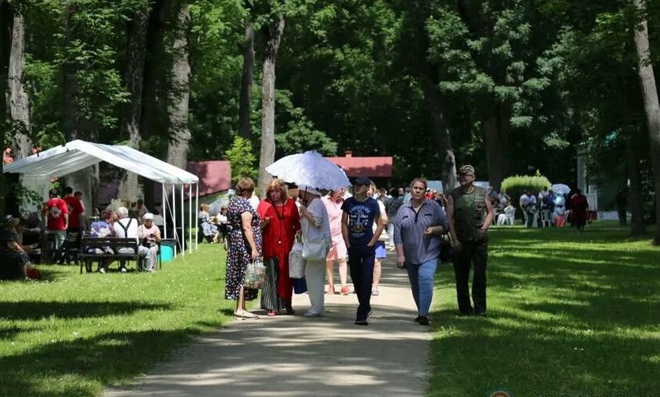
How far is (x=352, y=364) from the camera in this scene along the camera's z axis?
36.1 ft

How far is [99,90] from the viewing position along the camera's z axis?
3540 cm

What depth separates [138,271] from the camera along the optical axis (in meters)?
25.9

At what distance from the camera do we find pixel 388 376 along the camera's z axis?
10316 millimetres

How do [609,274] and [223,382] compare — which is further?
[609,274]

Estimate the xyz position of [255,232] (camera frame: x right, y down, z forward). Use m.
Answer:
(-0.91, 0.42, 15.65)

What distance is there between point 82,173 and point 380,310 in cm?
1858

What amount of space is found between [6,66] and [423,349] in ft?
46.5

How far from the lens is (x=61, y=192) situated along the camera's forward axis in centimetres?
3396

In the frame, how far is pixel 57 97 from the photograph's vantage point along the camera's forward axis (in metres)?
49.9

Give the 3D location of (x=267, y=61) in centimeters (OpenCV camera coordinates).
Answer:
(-235, -514, 4826)

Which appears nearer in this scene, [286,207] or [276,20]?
[286,207]

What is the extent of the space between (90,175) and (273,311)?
1983cm

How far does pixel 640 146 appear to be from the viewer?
125ft

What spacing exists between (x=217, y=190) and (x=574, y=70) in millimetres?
27703

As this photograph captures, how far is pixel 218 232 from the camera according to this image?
43615mm

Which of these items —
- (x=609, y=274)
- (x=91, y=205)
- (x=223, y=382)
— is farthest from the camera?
(x=91, y=205)

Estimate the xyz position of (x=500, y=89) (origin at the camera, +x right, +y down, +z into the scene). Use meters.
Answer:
(7.26, -4.61, 54.65)

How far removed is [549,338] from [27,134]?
623cm

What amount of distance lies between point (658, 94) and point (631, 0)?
8.55 m

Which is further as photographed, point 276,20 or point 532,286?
point 276,20

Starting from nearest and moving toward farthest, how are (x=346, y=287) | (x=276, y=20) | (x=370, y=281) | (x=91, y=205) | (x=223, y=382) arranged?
(x=223, y=382) < (x=370, y=281) < (x=346, y=287) < (x=91, y=205) < (x=276, y=20)

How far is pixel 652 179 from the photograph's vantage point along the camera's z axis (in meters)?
41.8
